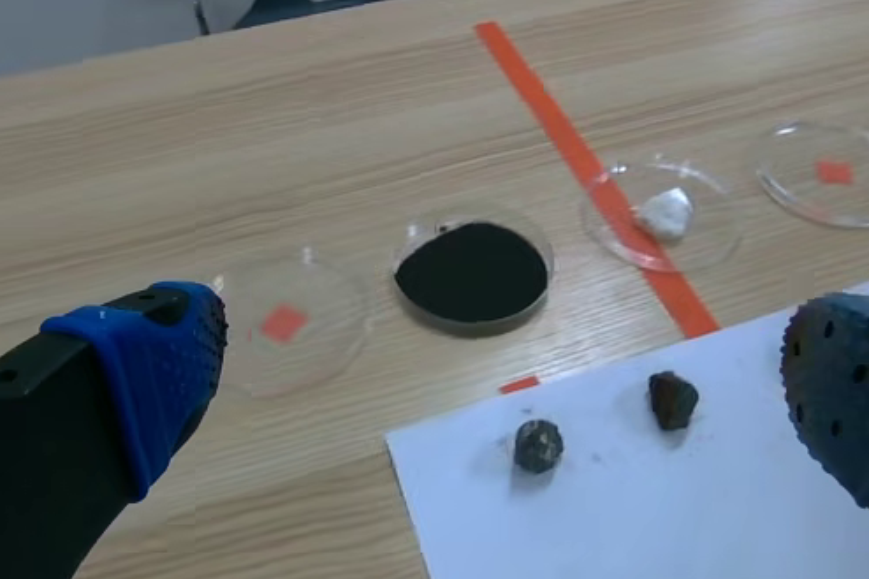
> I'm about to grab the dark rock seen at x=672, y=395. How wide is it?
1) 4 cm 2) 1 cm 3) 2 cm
3
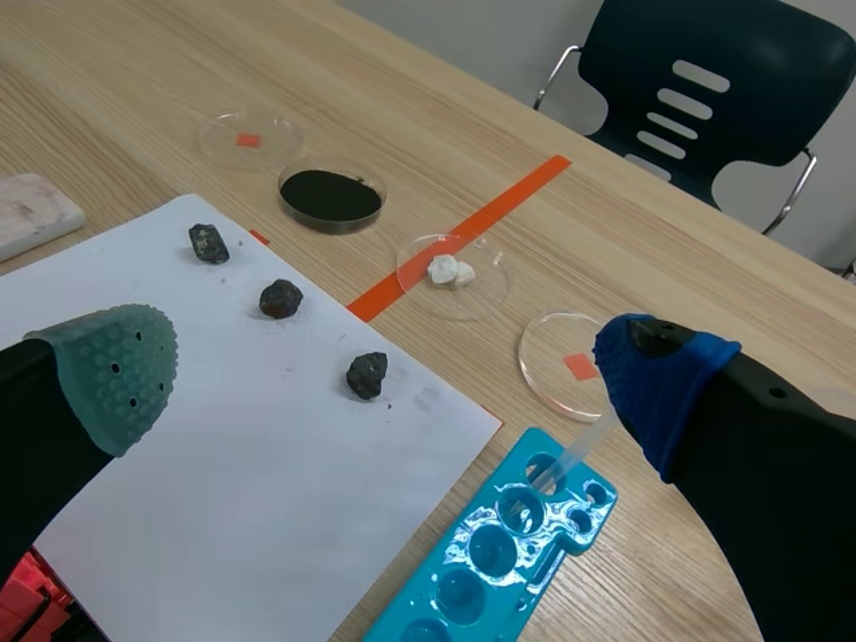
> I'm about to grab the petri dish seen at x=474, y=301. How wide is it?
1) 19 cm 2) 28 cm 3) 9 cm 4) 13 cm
3
